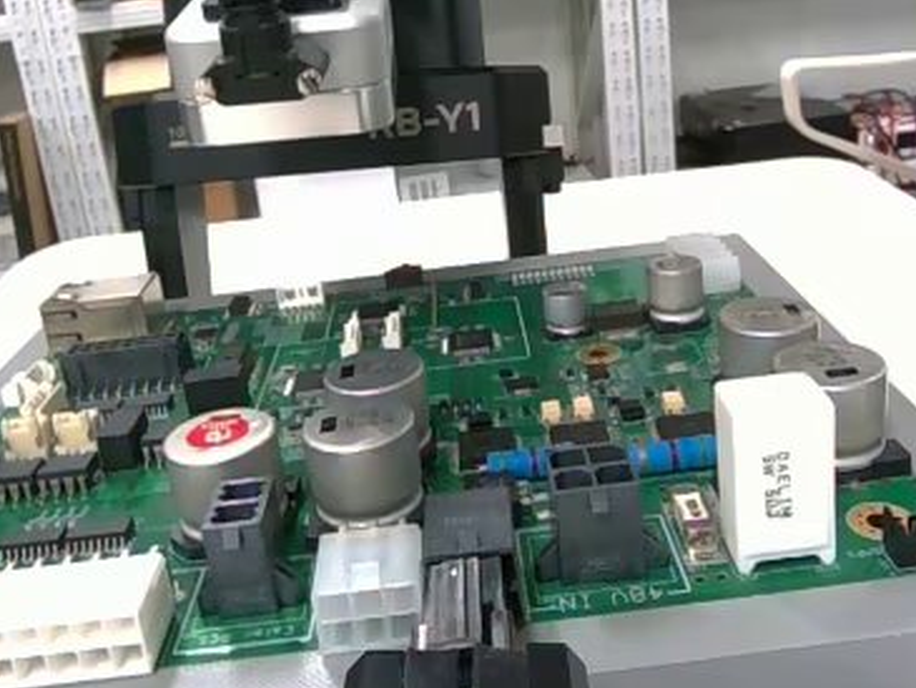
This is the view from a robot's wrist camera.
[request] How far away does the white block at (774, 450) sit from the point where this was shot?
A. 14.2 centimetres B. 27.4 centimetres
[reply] A. 14.2 centimetres
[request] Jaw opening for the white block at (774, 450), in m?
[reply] 0.017 metres.
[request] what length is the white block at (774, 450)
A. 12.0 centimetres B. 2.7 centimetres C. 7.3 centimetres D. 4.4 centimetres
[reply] B. 2.7 centimetres
